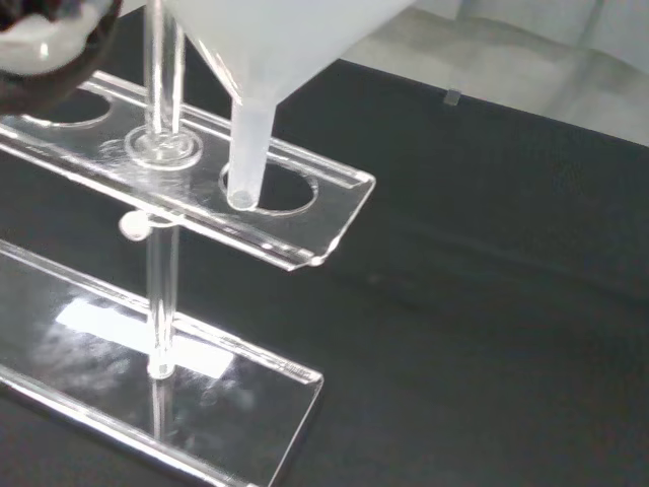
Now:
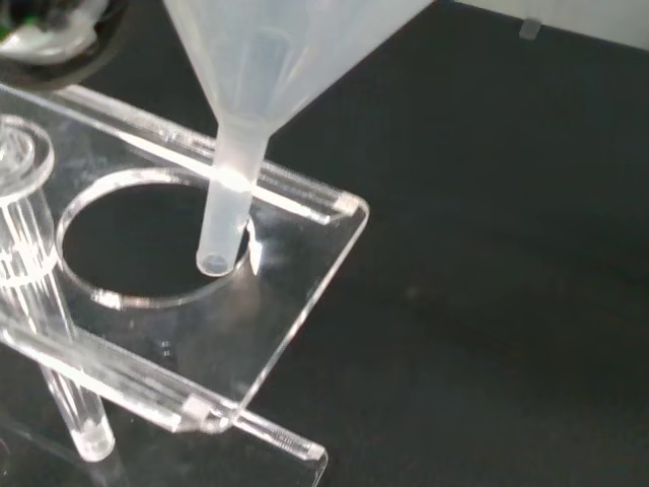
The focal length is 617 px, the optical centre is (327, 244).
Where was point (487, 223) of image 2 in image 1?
[425, 234]
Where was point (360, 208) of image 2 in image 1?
[370, 180]
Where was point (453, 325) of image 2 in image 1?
[405, 300]
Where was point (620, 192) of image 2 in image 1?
[520, 215]
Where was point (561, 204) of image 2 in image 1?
[478, 222]
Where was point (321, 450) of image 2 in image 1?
[319, 376]
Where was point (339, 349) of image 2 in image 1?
[324, 315]
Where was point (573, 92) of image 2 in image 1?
[485, 145]
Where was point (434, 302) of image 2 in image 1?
[390, 286]
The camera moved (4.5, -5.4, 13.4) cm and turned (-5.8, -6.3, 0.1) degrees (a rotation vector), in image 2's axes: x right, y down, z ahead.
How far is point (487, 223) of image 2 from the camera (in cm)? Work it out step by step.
In image 1: (425, 234)
Lens distortion: small
Without the rotation = (425, 234) rotated by (5.8, 6.3, -0.1) degrees = (497, 170)
Parallax in y = 170 - 223 = -53 px
Pixels from centre = 170 - 244 = -74 px
Depth = (focal length * move down - pixels from centre * move ahead) / parallax = (617 * (-5.4) - (-74) * 13.4) / (-53) = (-3331.8 - (-991.6)) / (-53) = -2340.2 / (-53) = 44.2 cm
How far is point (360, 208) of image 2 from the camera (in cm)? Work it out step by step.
In image 1: (370, 180)
Lens distortion: small
Without the rotation = (370, 180) rotated by (5.8, 6.3, -0.1) degrees = (440, 114)
Parallax in y = 114 - 208 = -94 px
Pixels from centre = 114 - 244 = -130 px
Depth = (focal length * move down - pixels from centre * move ahead) / parallax = (617 * (-5.4) - (-130) * 13.4) / (-94) = (-3331.8 - (-1742)) / (-94) = -1589.8 / (-94) = 16.9 cm
